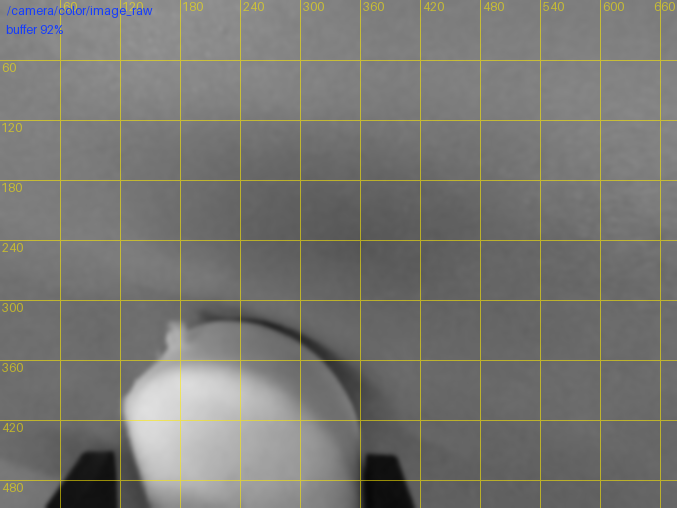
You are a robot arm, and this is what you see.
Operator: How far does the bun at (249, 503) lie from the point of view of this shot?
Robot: 130 mm
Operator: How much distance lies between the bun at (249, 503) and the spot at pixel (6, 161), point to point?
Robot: 83 mm
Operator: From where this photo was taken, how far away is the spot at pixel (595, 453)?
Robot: 160 mm
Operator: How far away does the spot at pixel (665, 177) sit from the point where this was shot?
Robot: 147 mm
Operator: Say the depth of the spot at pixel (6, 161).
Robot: 136 mm
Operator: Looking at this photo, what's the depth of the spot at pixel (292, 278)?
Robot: 146 mm
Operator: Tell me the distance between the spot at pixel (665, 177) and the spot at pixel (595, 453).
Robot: 62 mm
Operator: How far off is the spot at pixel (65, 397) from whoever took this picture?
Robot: 148 mm
